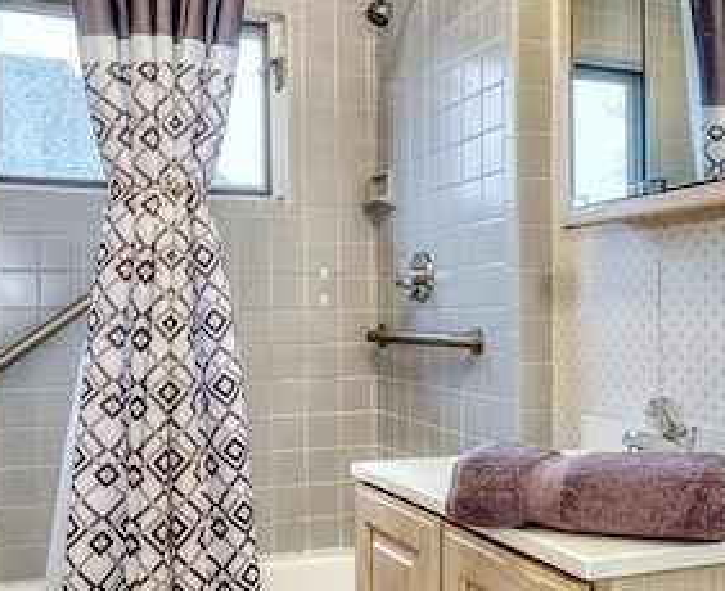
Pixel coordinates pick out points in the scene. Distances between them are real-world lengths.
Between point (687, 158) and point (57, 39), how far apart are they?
186cm

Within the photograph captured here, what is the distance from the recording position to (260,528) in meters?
2.65

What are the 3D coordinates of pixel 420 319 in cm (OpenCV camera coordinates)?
(17, 7, 247)

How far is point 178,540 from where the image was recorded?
5.97 feet

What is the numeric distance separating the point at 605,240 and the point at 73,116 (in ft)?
5.17

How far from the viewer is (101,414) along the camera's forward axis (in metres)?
1.77

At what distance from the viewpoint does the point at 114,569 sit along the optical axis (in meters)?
1.77

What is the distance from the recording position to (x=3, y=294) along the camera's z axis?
2.38m

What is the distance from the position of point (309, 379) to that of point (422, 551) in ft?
4.32

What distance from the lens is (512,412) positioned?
201 centimetres

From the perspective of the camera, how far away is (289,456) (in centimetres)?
268

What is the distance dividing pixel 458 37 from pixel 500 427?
40.5 inches

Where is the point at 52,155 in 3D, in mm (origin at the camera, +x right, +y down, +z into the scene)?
(-894, -405, 2492)

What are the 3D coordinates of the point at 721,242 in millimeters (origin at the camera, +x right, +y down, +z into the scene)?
(641, -94, 1521)

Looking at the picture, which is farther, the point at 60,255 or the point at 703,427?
the point at 60,255

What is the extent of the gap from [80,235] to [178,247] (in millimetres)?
759

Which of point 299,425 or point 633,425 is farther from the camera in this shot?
point 299,425

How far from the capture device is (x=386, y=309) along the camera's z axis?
107 inches

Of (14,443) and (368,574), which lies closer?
(368,574)

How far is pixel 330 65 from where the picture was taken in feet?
8.94

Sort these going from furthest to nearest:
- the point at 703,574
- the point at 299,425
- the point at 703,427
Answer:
the point at 299,425, the point at 703,427, the point at 703,574

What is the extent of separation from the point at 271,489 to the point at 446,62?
138cm

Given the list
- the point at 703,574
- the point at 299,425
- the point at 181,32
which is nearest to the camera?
the point at 703,574
